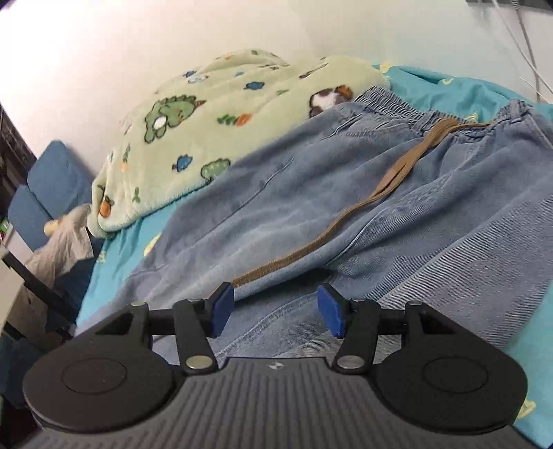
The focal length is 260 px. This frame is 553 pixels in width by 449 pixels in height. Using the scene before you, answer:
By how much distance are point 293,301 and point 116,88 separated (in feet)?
3.94

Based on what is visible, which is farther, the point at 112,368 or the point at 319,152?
the point at 319,152

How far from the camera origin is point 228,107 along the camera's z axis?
0.55 m

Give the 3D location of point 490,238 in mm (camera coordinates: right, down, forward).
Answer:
(134, 9, 121)

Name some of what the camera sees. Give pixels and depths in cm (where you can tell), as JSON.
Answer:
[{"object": "jeans", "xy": [346, 193], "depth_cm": 26.4}, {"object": "brown drawstring", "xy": [332, 231]}, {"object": "blanket", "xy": [194, 138], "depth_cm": 54.5}, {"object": "sheet", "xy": [449, 86], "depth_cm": 31.4}]

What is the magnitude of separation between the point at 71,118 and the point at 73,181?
0.31m

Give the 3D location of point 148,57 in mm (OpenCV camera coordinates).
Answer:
(-566, -731, 845)

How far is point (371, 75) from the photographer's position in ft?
1.39

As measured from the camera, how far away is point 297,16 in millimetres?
849

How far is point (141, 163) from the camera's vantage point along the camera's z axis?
577 mm

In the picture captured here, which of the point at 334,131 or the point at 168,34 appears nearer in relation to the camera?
the point at 334,131

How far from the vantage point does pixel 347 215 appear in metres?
0.23

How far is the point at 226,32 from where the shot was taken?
0.88 m

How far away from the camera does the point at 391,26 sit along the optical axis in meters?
0.46

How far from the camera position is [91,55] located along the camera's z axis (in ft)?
2.42

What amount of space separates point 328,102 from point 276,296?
1.225ft

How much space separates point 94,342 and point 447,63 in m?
0.67
